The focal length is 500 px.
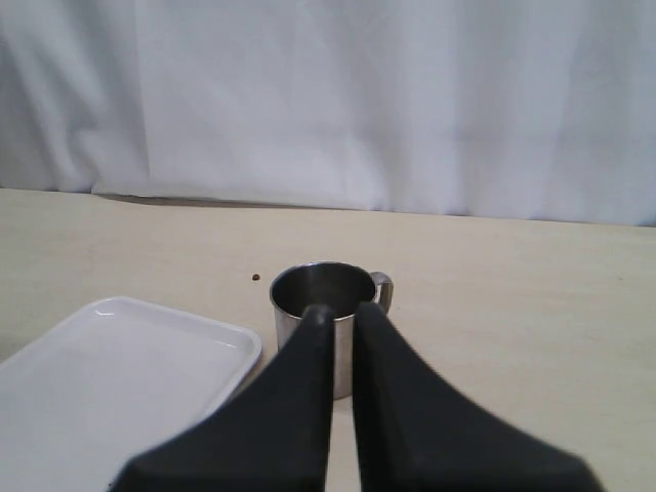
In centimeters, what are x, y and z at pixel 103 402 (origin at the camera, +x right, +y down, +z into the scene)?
(-17.8, 14.0, 40.6)

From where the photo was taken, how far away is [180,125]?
28.71 inches

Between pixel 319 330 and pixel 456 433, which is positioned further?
pixel 319 330

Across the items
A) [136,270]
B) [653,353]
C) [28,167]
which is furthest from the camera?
[28,167]

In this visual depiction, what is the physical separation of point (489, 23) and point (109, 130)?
21.67 inches

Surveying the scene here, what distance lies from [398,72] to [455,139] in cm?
11.9

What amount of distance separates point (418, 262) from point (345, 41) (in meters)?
0.291

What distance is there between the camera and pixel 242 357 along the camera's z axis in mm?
450

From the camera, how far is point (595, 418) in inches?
15.26

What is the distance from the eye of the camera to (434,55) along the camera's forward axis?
0.630 m

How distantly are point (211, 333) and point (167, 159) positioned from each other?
0.370m

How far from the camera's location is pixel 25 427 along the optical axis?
382 millimetres

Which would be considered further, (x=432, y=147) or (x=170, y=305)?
(x=432, y=147)

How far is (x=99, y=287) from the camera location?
56.8 centimetres

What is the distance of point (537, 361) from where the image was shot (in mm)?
448

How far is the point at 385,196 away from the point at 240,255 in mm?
235

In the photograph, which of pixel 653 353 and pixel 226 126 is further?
pixel 226 126

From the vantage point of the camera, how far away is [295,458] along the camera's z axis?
0.055 m

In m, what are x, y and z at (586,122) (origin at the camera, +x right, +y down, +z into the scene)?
(0.327, -0.130, 0.641)

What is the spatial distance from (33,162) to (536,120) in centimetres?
76.8

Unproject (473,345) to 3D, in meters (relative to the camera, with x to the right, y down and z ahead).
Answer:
(0.135, 0.111, 0.468)

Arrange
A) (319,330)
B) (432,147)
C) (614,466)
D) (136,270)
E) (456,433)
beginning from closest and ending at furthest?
(456,433) → (319,330) → (614,466) → (136,270) → (432,147)

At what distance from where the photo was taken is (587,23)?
1.925 ft
